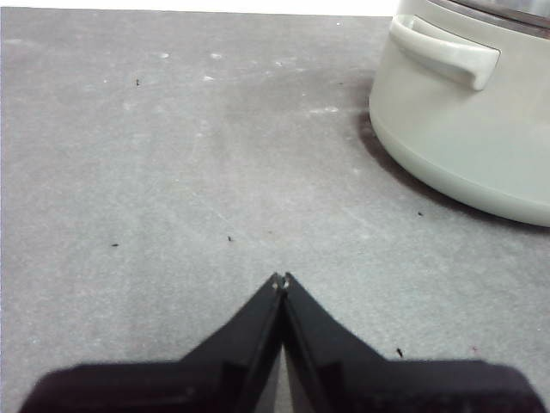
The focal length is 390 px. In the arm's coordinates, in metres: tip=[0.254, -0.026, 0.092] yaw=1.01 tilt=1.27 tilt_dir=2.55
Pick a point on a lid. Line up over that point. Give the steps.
Lid: pixel (526, 16)
Where the gripper would land: (267, 401)
Gap right in the image: about 0.129 m
Gap up in the image: about 0.142 m
Image right, in the arm's axes = (cos(yaw), sin(yaw)) = (cos(1.01), sin(1.01)) = (0.532, 0.847)
Image up, in the arm's axes = (-sin(yaw), cos(yaw)) = (-0.847, 0.532)
Move = gap right * image right + gap up * image up = 0.129 * (0.532, 0.847) + 0.142 * (-0.847, 0.532) = (-0.052, 0.185) m
New position = tip + move = (0.254, -0.026) + (-0.052, 0.185) = (0.202, 0.159) m
Distance to move = sqrt((-0.052)^2 + 0.185^2) = 0.192 m
Lined up before moving (within 0.02 m)? 0.192 >= 0.02, so no
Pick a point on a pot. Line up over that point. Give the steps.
Pot: pixel (459, 101)
Where the gripper would land: (267, 401)
Gap right in the image: about 0.113 m
Gap up in the image: about 0.150 m
Image right, in the arm's axes = (cos(yaw), sin(yaw)) = (cos(1.01), sin(1.01)) = (0.532, 0.847)
Image up, in the arm's axes = (-sin(yaw), cos(yaw)) = (-0.847, 0.532)
Move = gap right * image right + gap up * image up = 0.113 * (0.532, 0.847) + 0.150 * (-0.847, 0.532) = (-0.067, 0.176) m
New position = tip + move = (0.254, -0.026) + (-0.067, 0.176) = (0.187, 0.150) m
Distance to move = sqrt((-0.067)^2 + 0.176^2) = 0.188 m
Lined up before moving (within 0.02 m)? 0.188 >= 0.02, so no
